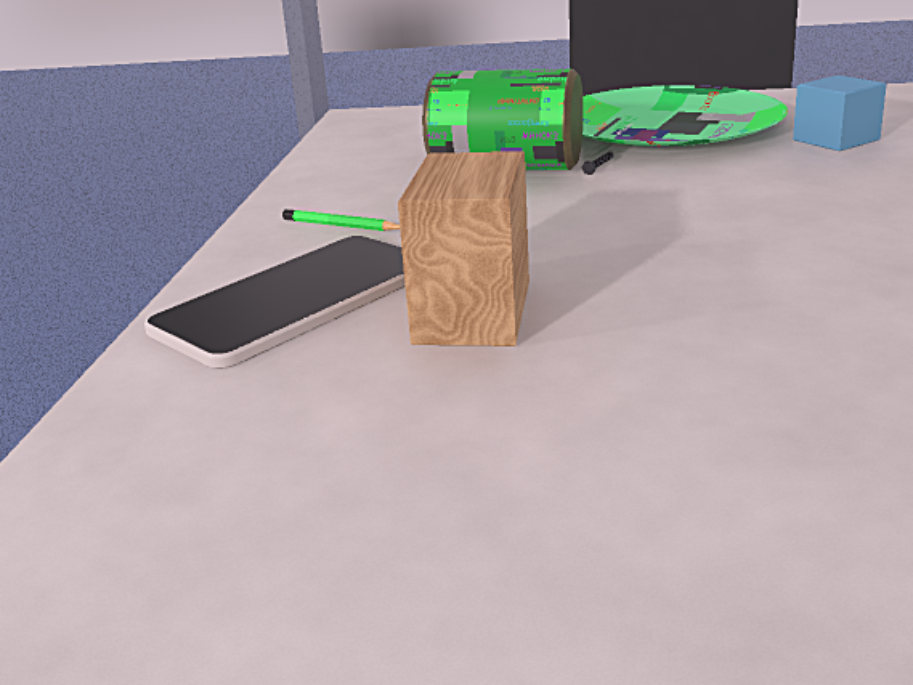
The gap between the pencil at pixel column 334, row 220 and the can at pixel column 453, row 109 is 4 inches.
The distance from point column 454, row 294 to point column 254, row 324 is 4 inches.
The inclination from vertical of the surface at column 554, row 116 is 18°.
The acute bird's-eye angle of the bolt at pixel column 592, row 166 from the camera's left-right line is 56°.
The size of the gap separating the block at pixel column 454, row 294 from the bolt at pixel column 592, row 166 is 8 inches.
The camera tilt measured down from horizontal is 27°.
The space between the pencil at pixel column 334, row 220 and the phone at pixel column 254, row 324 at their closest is 1 inch.
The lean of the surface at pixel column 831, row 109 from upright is 0°.
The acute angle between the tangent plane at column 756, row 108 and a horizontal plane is 20°.
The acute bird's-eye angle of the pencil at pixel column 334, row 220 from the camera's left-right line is 26°.
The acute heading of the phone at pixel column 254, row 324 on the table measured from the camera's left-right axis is 47°.
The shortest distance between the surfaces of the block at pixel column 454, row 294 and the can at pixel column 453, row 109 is 7 inches.
